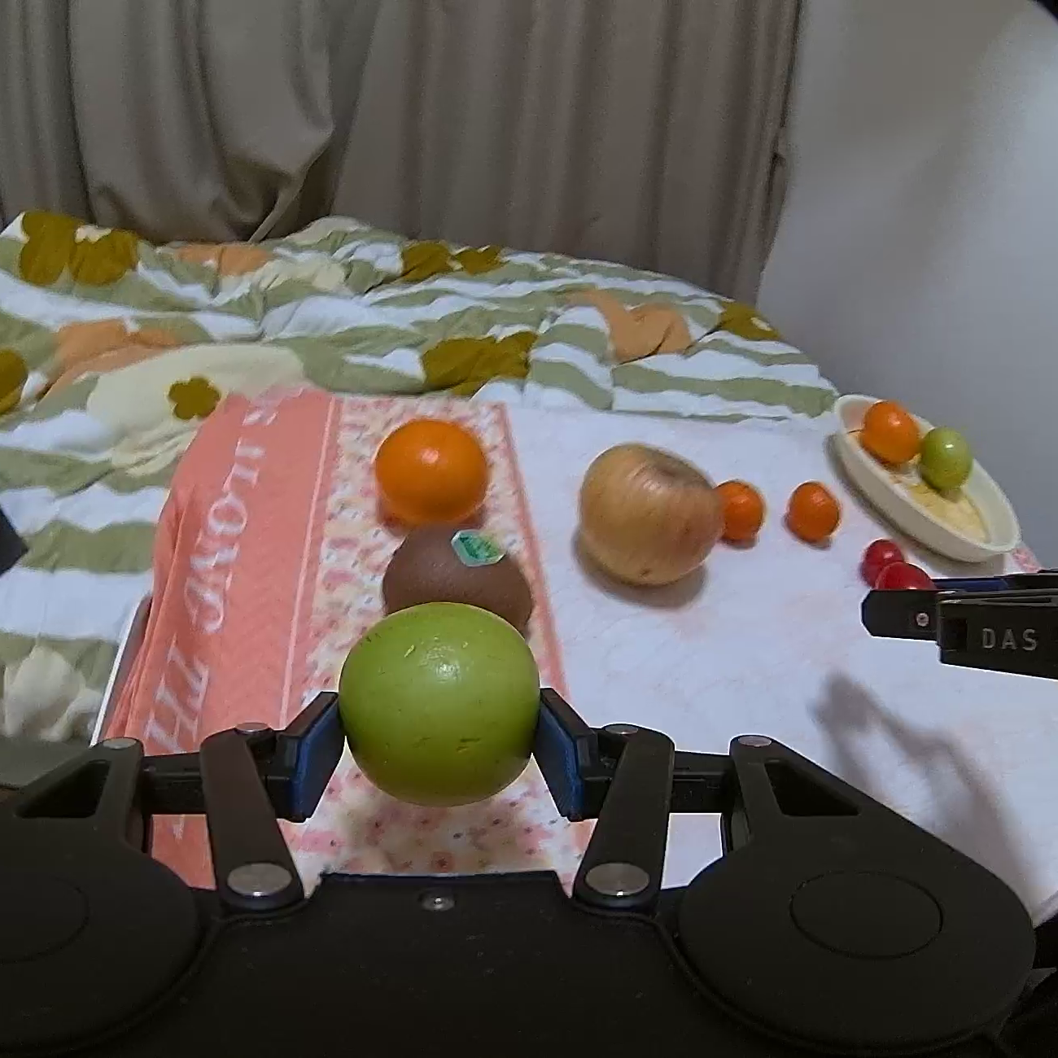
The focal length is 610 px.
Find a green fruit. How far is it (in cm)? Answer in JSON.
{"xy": [442, 681], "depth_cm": 12.5}
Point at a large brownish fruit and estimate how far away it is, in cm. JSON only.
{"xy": [650, 512], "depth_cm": 25.7}
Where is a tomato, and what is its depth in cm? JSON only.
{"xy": [880, 553], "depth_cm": 30.3}
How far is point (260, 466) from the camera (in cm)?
32.9
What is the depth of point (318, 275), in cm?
100.1
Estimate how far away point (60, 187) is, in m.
1.005
